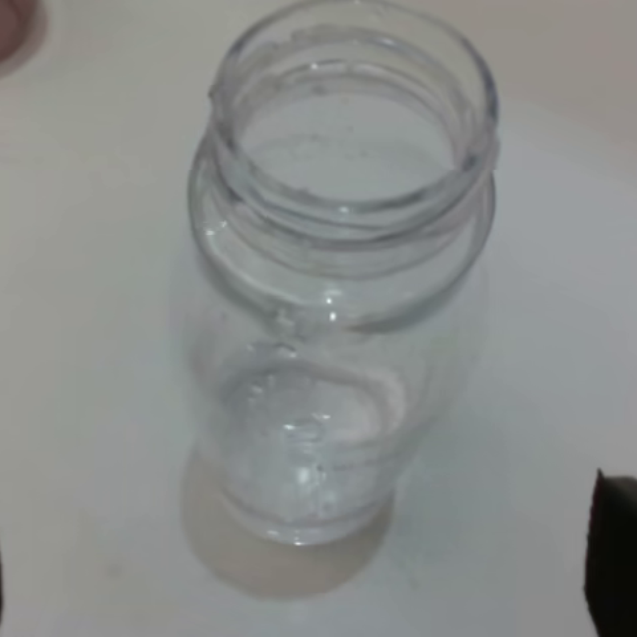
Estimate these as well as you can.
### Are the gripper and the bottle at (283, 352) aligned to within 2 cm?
No

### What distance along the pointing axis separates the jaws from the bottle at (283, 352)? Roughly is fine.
About 14 cm

